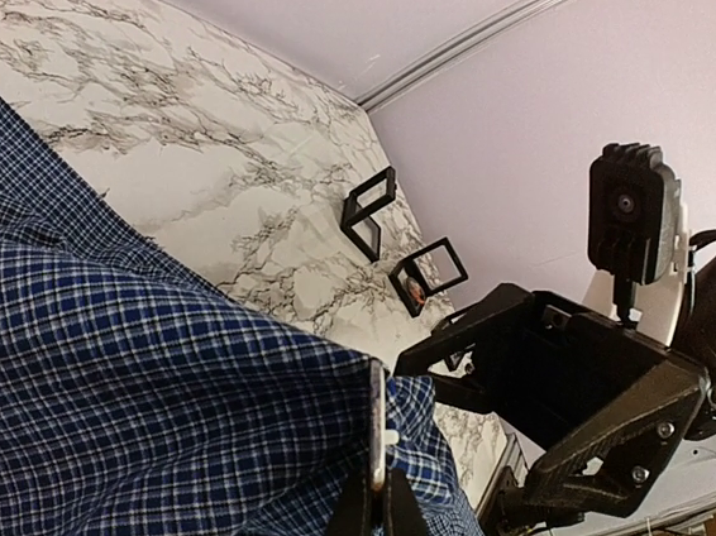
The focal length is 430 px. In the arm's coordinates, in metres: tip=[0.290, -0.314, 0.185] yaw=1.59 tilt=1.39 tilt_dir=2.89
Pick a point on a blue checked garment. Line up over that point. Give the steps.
Blue checked garment: pixel (147, 419)
Going straight down, the gripper lands at: (219, 508)
Offset right in the picture ~ -0.023 m
Offset up in the picture ~ 0.028 m
Picture right, in the arm's axes = (cos(yaw), sin(yaw)) = (cos(1.59), sin(1.59)) = (-0.019, 1.000)
Picture up, in the arm's axes = (-sin(yaw), cos(yaw)) = (-1.000, -0.019)
Move = offset right * picture right + offset up * picture up = -0.023 * (-0.019, 1.000) + 0.028 * (-1.000, -0.019) = (-0.028, -0.024) m
New position = tip + move = (0.290, -0.314) + (-0.028, -0.024) = (0.262, -0.338) m
Length of the move = sqrt((-0.028)**2 + (-0.024)**2) = 0.037 m
Lined up before moving (within 0.02 m)? 0.037 >= 0.02, so no
